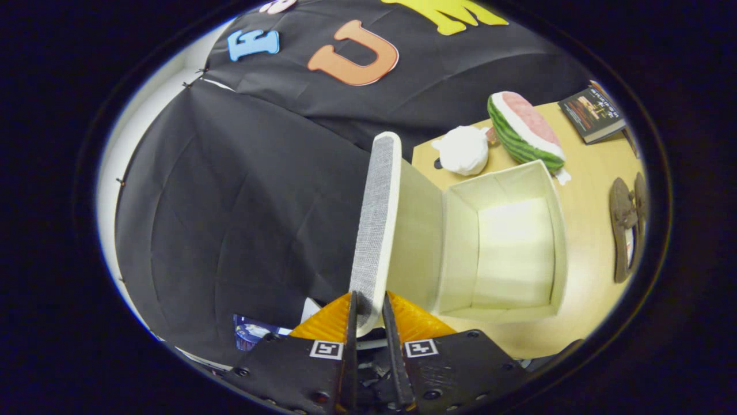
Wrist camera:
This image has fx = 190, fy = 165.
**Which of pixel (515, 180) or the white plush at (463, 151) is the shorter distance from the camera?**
pixel (515, 180)

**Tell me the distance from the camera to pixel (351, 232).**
around 100.8 cm

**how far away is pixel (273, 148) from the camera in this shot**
around 73.9 cm

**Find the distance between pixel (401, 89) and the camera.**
around 56.7 cm

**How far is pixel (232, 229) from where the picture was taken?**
around 70.2 cm

